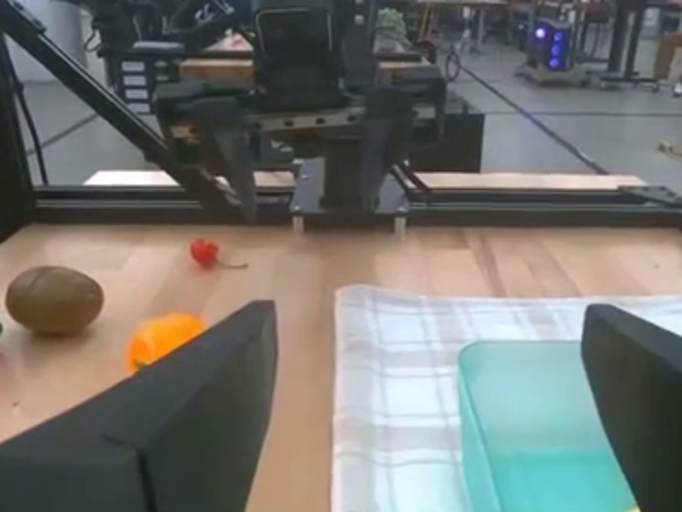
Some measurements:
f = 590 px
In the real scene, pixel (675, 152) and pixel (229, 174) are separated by 411 cm, point to point.
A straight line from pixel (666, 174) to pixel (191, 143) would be 361 cm long.
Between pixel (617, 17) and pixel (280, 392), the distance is 543 cm.
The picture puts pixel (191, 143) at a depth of 39 cm.
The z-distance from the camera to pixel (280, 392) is 39 cm.
